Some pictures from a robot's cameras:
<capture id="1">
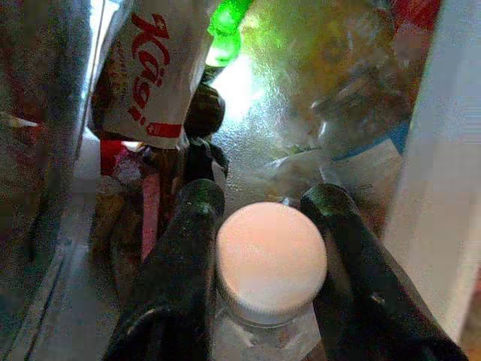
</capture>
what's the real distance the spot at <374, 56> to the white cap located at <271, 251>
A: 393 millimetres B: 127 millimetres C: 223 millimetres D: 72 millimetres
C

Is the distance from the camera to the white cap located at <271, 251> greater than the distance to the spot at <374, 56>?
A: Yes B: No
B

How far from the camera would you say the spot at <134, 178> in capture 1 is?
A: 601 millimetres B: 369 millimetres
B

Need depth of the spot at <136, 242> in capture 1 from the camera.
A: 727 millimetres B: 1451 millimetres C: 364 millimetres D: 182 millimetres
C

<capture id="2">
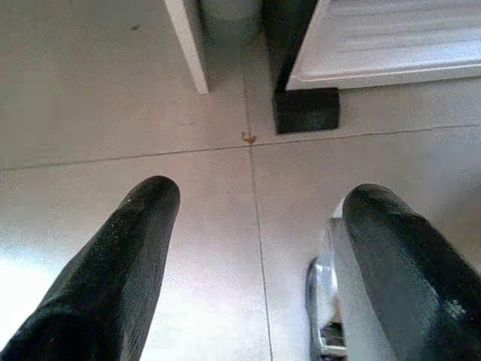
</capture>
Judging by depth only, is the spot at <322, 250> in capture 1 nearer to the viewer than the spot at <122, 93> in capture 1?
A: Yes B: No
A

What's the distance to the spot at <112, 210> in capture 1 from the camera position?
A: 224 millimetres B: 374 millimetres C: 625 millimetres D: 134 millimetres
B

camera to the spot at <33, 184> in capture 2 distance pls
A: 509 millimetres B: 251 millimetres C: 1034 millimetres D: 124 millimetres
A

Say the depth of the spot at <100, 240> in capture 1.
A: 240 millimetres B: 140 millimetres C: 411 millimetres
C

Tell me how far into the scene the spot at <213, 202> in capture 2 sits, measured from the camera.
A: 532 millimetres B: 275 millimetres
A

